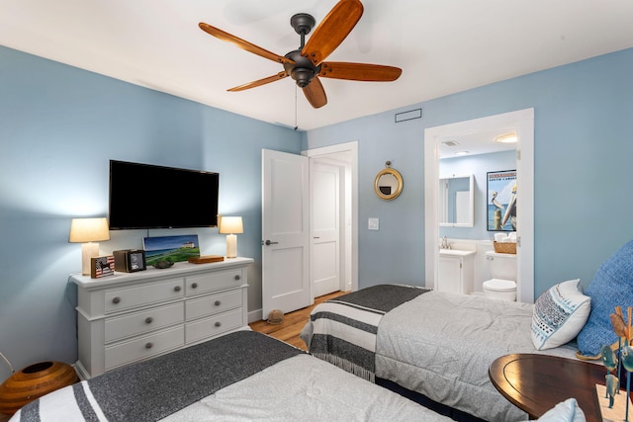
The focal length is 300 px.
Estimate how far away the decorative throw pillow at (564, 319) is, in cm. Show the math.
Edges: (560, 282), (560, 346)
True size ≈ 31.0 cm
Size in the image = 346 - 282 = 64 px
Depth = focal length · true size / size in the image = 300 · 31.0 / 64 = 145.3 cm
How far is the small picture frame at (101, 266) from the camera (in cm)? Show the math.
Edges: (90, 266), (114, 266)
True size ≈ 18.1 cm
Size in the image = 114 - 90 = 24 px
Depth = focal length · true size / size in the image = 300 · 18.1 / 24 = 226.2 cm
